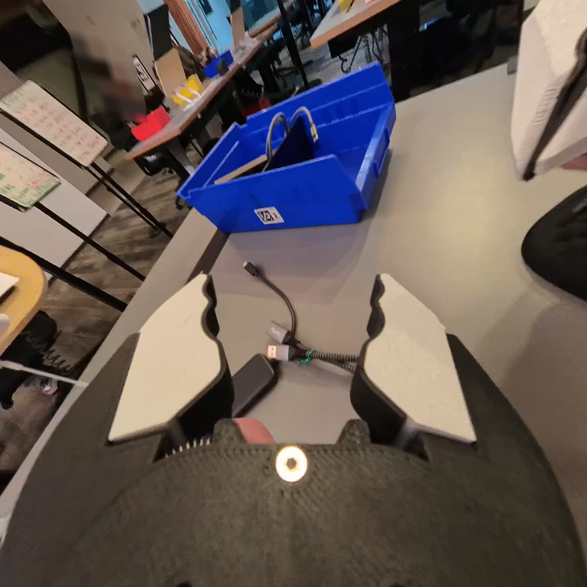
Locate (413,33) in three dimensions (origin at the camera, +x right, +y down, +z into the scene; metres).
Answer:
(0.886, -1.918, 1.819)

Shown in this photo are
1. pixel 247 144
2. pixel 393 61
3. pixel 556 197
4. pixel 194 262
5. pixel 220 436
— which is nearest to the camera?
pixel 220 436

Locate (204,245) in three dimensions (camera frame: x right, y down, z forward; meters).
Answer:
(-0.172, -0.093, 0.479)

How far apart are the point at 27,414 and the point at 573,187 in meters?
3.015

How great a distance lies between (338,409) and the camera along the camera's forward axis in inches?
8.43

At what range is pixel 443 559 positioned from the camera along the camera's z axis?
0.125 ft

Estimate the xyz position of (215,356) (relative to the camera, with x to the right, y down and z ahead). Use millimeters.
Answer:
(-24, 20, 77)

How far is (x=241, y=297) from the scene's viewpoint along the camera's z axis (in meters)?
0.350

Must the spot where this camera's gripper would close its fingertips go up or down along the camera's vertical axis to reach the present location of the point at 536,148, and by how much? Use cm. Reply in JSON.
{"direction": "up", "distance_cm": 3.2}

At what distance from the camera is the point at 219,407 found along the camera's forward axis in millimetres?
72

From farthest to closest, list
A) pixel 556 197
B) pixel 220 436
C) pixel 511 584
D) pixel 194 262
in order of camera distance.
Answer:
1. pixel 194 262
2. pixel 556 197
3. pixel 220 436
4. pixel 511 584

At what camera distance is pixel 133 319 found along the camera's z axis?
0.444 meters

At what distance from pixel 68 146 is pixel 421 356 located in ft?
5.526

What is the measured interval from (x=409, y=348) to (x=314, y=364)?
0.176m

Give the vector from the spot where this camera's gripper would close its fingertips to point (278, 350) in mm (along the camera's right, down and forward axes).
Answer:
(-15, 69, 109)

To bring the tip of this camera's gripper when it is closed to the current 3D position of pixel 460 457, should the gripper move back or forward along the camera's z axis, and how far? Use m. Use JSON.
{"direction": "back", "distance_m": 0.089}

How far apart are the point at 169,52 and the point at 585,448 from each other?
2869mm

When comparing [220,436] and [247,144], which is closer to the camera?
[220,436]

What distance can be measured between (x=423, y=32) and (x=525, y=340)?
273.9 centimetres

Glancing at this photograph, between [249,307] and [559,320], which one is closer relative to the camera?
[559,320]

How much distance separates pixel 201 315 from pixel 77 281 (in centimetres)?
194.7

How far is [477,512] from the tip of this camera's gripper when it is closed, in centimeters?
11.5

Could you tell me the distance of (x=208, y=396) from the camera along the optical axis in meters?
0.067

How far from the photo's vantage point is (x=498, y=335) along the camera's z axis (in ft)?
0.634

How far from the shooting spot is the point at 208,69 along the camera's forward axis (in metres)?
2.583

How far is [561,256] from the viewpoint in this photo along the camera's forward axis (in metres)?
0.189

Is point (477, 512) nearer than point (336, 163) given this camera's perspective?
Yes
